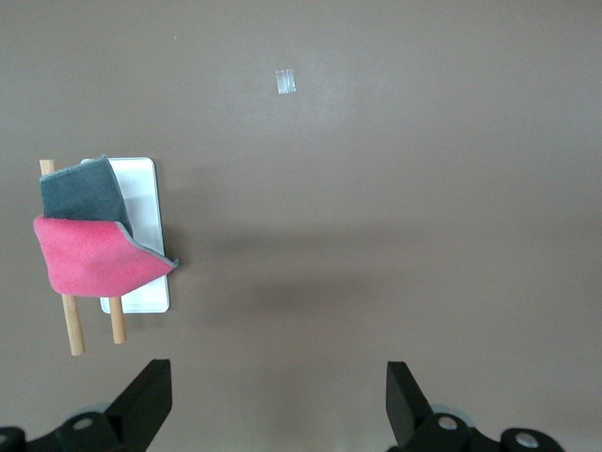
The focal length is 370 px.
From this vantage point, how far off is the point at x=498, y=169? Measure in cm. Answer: 53.5 cm.
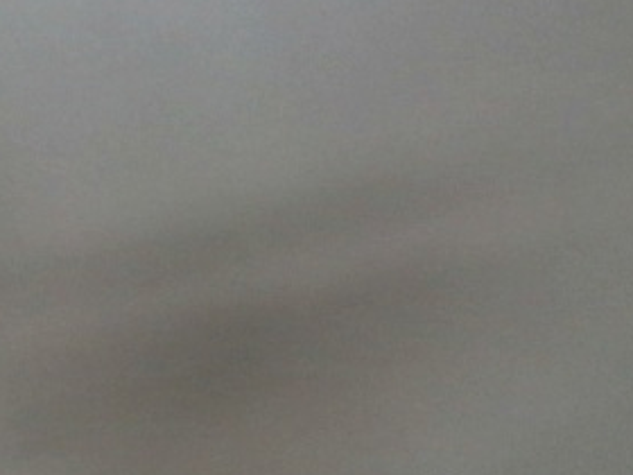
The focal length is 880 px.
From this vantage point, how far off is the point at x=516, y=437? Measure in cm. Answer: 63.1 cm.
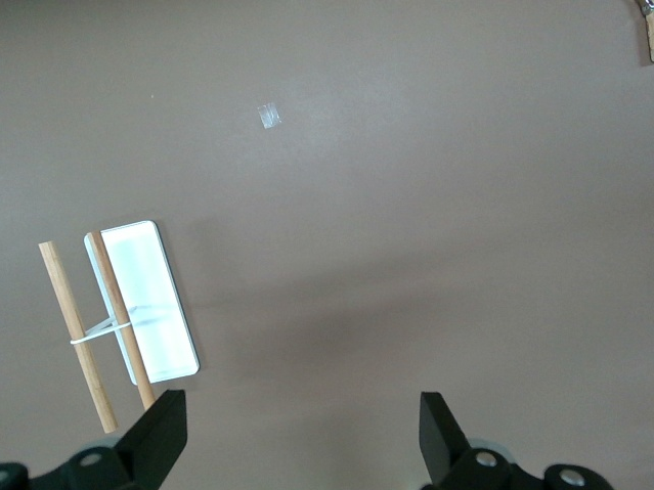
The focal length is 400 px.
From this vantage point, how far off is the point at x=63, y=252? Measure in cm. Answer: 58.1 cm.
